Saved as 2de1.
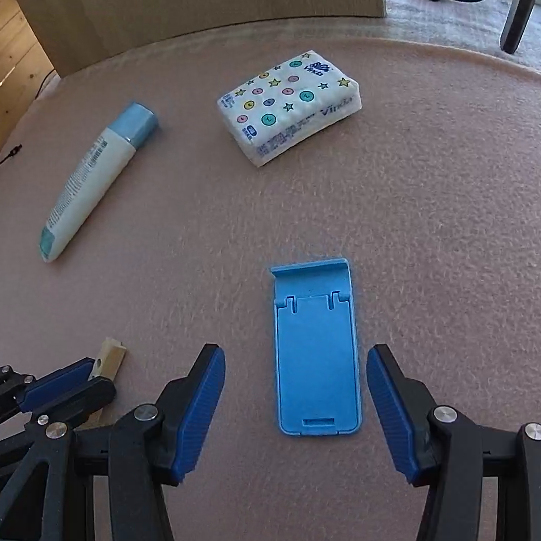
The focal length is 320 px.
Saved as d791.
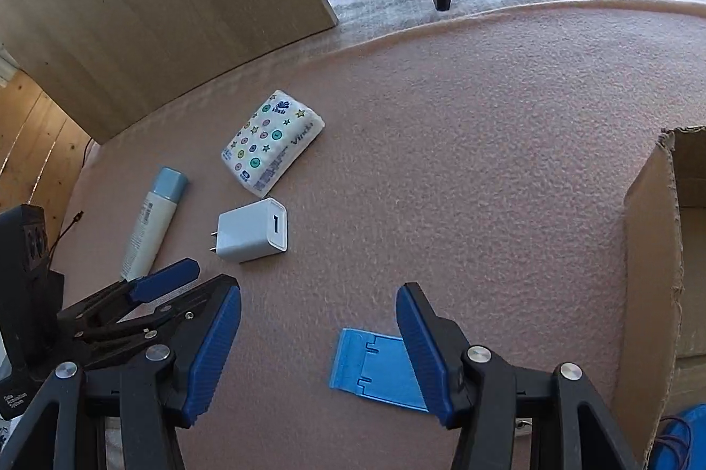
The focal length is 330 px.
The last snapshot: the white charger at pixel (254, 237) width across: 1.5 inches.
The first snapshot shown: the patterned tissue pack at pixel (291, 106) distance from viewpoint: 6.2 inches.
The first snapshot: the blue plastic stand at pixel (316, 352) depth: 5.4 inches.
